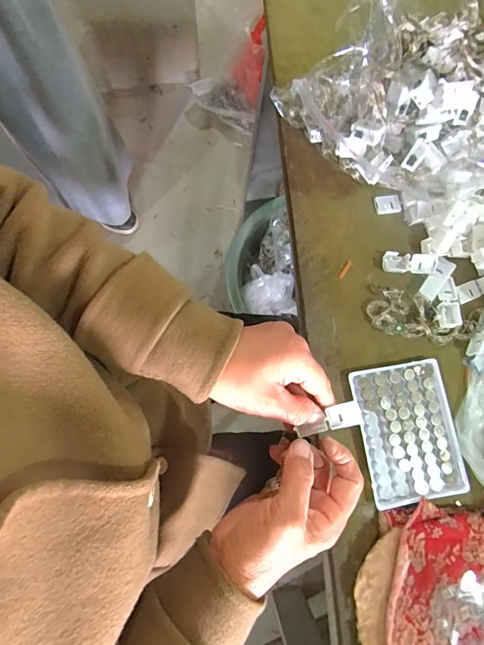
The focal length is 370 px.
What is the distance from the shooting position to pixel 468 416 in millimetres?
369

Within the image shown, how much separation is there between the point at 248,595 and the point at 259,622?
0.954m

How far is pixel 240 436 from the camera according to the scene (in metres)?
0.617

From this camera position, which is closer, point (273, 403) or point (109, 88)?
point (273, 403)

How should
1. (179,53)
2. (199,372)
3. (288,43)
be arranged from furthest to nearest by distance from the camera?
(179,53) > (288,43) > (199,372)

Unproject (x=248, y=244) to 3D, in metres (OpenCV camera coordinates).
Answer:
(0.016, -0.203, 0.976)

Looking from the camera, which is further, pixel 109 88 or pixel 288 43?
pixel 109 88

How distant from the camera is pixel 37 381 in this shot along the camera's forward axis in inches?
8.58

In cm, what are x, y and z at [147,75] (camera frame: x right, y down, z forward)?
(-28.5, -74.3, 112.1)

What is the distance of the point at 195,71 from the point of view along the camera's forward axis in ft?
3.713

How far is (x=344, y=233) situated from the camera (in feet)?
1.297

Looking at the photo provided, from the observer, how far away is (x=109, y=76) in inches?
43.55

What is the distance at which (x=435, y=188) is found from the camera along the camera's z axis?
39.0 centimetres

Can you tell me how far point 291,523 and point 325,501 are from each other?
4.8 centimetres

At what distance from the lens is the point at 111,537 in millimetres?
211

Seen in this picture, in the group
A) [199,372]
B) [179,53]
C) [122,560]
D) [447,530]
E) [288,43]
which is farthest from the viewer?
[179,53]

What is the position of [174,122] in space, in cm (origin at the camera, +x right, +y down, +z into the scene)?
(-20.8, -61.9, 115.4)

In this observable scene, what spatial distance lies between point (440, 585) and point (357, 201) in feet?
1.233

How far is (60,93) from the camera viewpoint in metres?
0.594

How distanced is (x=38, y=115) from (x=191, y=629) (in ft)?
2.541

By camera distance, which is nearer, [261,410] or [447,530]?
[261,410]

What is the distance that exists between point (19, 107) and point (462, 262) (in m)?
0.720

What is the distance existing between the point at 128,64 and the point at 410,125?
1.039 metres
